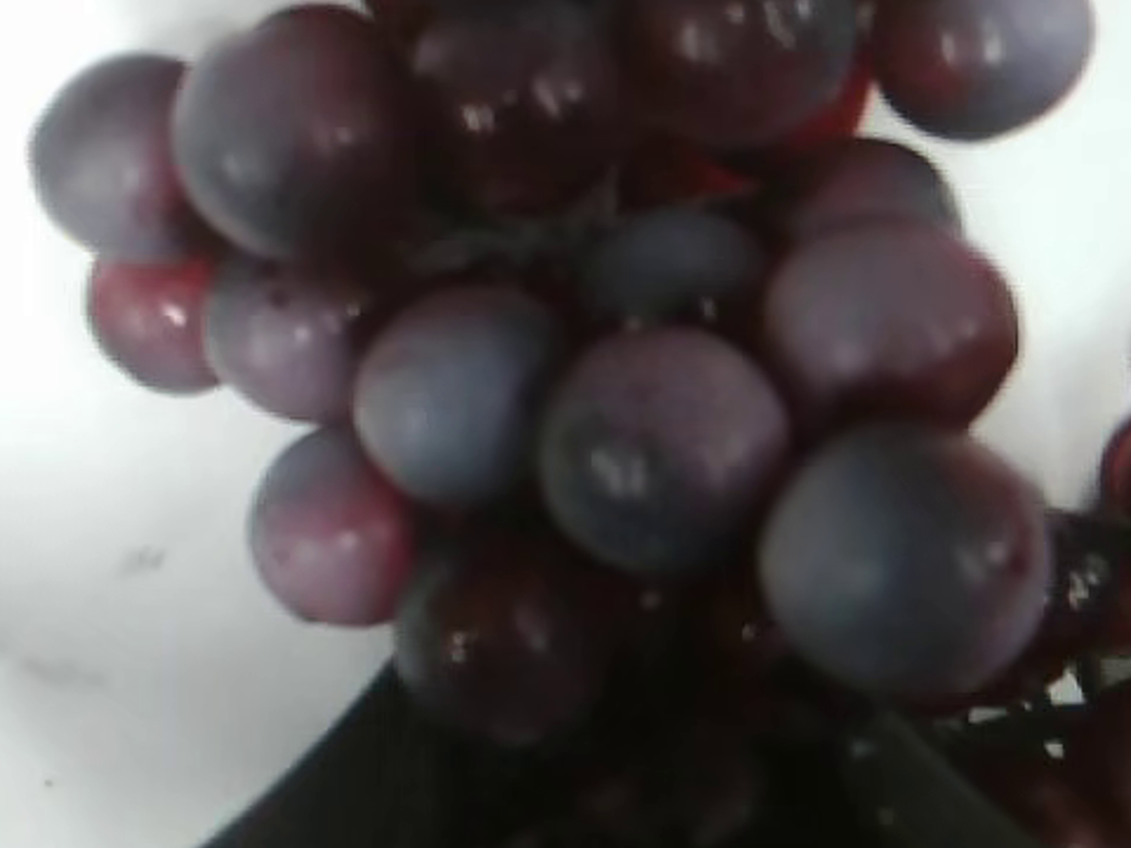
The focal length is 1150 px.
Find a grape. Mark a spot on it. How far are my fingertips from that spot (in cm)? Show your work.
Where the fingertips would meet: pixel (619, 708), depth ≈ 12.0 cm
Grape: pixel (639, 432), depth ≈ 8.0 cm
Ahead = object depth - fingertip depth = 8.0 - 12.0 = -4.0 cm
Right of the fingertips ≈ 0.1 cm
Down from the fingertips ≈ -3.0 cm
Distance = sqrt(ahead^2 + right^2 + down^2) = sqrt((-4.0)^2 + 0.1^2 + (-3.0)^2) = 5.0 cm
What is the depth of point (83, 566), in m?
0.140
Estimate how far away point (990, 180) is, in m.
0.147
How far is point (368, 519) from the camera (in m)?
0.096
